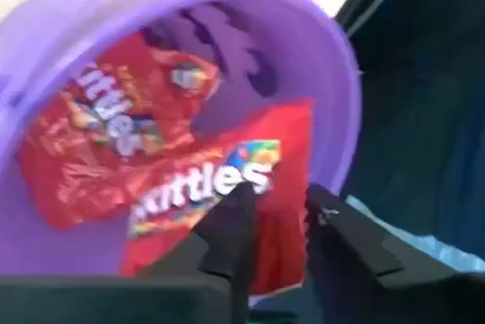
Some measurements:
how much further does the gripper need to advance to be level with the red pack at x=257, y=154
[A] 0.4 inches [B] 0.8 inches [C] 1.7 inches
A
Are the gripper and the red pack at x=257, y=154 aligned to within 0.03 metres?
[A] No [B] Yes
B
